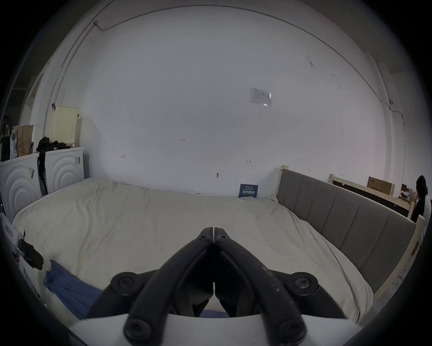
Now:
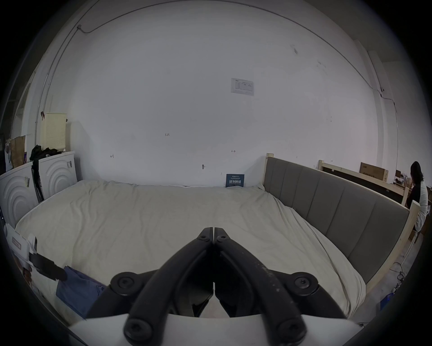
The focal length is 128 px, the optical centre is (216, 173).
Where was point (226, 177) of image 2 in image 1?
[240, 187]
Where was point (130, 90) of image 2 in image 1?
[147, 91]
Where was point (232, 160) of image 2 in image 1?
[247, 171]
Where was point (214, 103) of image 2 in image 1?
[233, 111]
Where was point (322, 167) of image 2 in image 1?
[333, 181]
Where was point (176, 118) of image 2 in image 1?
[193, 124]
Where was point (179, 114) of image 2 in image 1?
[197, 119]
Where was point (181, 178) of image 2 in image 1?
[194, 185]
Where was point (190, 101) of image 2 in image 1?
[208, 108]
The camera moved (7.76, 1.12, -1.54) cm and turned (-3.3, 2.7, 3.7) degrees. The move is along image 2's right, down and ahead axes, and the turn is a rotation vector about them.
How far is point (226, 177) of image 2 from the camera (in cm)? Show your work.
Match in image 1: (240, 187)
Lens distortion: small
With the camera's turn undone = (240, 187) rotated by (3.3, -2.7, -3.7) degrees = (234, 178)
Disparity in x = 234 - 226 = 8 px, too small to triangulate
Depth ≈ 121.4 cm
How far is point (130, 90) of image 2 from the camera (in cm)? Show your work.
Match in image 1: (147, 91)
Lens distortion: too large to triangulate
Depth ≈ 91.3 cm
